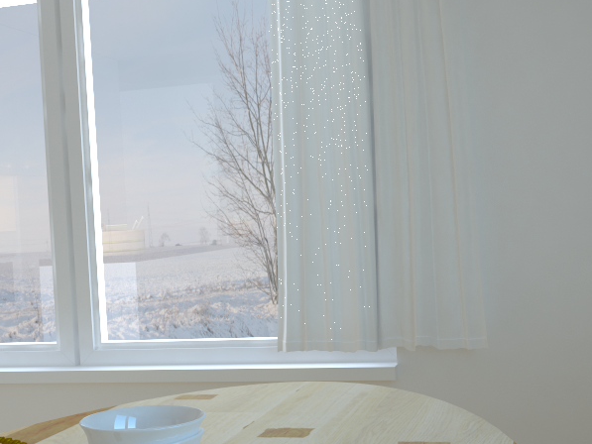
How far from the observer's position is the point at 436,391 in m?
3.20

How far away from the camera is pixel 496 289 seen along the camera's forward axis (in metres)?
3.13

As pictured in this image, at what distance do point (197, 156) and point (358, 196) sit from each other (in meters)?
0.76

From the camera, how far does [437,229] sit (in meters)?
3.11

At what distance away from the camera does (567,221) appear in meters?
3.05

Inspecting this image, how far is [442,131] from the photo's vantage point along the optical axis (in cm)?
311

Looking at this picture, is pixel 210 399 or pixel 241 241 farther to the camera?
pixel 241 241

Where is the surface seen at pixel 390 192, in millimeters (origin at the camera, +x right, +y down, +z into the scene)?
(341, -106, 3162)

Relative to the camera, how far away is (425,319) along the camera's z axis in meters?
3.09

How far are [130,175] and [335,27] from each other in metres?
1.08

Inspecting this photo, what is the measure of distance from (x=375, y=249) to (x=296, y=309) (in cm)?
37

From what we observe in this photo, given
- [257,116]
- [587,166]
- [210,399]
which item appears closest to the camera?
[210,399]

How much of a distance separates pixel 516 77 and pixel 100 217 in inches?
70.0

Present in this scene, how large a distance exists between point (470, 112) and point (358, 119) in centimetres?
41

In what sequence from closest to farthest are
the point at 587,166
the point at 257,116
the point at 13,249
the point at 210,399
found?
the point at 210,399 < the point at 587,166 < the point at 257,116 < the point at 13,249

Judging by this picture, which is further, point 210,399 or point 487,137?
point 487,137

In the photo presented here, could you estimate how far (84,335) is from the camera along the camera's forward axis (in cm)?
370

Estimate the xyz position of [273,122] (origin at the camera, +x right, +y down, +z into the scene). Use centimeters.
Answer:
(-9, -38, 334)

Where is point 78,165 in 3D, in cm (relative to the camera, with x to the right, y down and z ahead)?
(-90, -24, 369)

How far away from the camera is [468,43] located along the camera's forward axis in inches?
123

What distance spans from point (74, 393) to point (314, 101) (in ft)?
5.12

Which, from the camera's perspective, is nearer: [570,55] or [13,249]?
[570,55]

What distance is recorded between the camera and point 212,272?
3.56 meters
